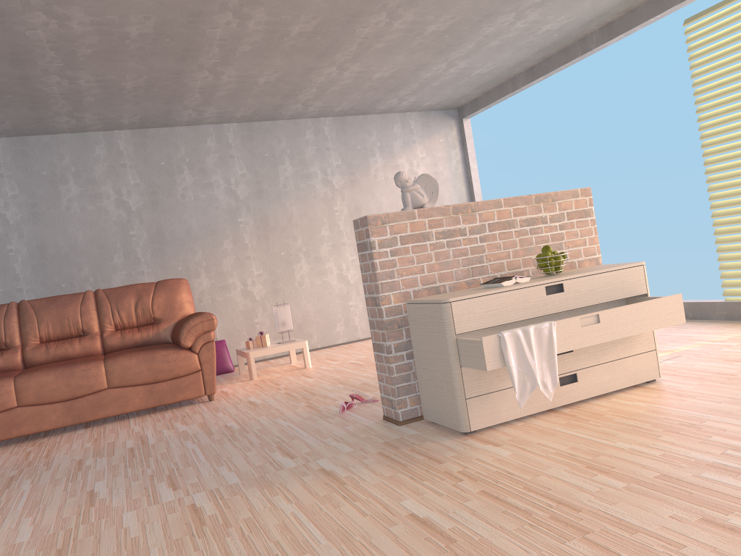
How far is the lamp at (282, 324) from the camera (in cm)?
581.1
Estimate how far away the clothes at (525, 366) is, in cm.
272.3
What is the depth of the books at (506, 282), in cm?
313.1
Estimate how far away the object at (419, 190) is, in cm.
338.4
